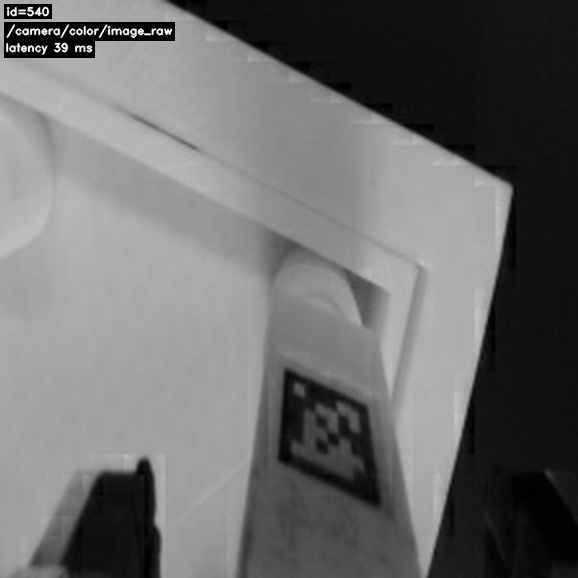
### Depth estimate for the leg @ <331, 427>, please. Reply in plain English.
The camera is 9 centimetres from the leg @ <331, 427>.

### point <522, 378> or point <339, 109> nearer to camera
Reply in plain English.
That's point <339, 109>.

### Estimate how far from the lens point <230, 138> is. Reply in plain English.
Close to 12 centimetres.

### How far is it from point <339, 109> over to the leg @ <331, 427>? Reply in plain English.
It's about 6 centimetres.

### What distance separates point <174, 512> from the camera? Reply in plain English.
The camera is 17 centimetres from point <174, 512>.

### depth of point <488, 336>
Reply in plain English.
Roughly 15 centimetres.

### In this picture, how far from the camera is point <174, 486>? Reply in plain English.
Around 16 centimetres.

